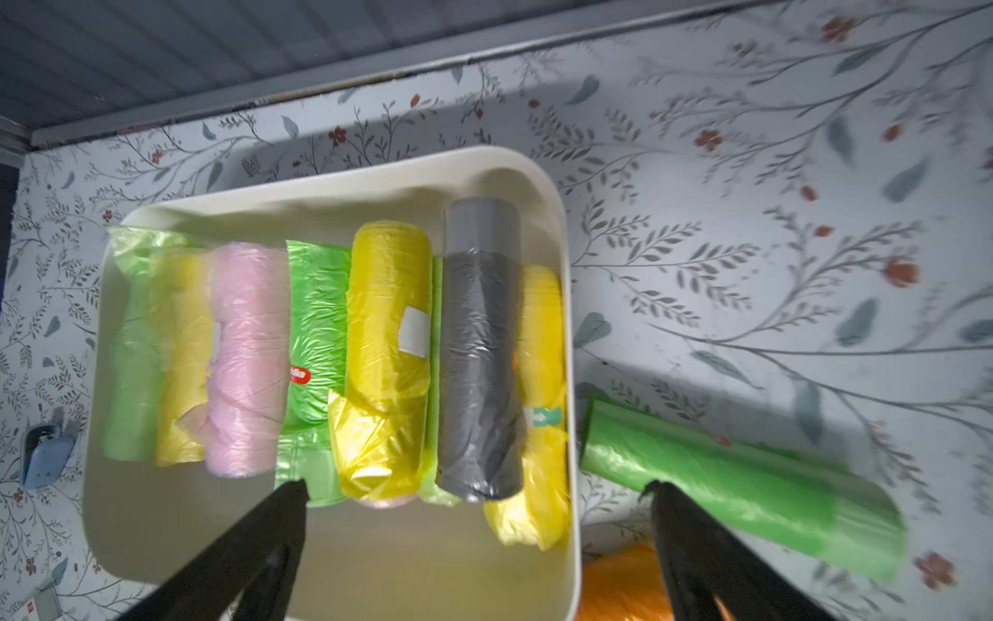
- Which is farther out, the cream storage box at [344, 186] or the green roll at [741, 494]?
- The cream storage box
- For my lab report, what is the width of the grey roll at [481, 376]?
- 4.0 cm
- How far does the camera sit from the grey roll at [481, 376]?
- 17.4 cm
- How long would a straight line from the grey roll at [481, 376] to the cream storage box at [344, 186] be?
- 15.3 cm
